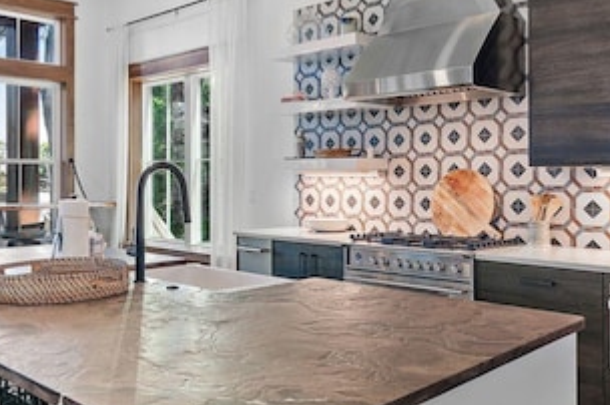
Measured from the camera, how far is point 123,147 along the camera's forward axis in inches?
239

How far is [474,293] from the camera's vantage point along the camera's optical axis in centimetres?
311

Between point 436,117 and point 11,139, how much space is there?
410 centimetres

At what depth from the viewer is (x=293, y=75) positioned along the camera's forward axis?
4775mm

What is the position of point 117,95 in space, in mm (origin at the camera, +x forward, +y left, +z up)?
(6197, 1739, 1006)

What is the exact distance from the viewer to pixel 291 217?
4840 mm

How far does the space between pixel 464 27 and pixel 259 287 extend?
1942 mm

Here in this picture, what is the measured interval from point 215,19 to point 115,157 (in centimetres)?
187

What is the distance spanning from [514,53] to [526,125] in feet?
1.26

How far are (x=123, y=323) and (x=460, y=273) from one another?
1.90 m

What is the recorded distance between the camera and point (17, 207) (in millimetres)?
5725

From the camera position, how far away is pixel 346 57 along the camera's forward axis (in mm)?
4327

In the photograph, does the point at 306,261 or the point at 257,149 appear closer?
the point at 306,261

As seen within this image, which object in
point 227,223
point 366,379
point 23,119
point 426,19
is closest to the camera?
point 366,379

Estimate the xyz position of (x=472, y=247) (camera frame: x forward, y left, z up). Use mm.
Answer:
(3227, -828, -220)

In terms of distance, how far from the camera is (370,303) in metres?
1.88

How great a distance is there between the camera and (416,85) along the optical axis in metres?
3.35

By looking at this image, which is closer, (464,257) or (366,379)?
(366,379)

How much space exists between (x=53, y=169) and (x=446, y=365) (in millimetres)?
5789

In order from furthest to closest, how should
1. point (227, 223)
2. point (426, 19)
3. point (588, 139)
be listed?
point (227, 223) → point (426, 19) → point (588, 139)

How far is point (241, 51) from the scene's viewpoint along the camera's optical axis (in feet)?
16.3

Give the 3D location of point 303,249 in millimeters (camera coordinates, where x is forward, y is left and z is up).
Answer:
(3930, 1, -277)

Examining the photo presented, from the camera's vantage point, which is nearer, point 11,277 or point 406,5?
point 11,277
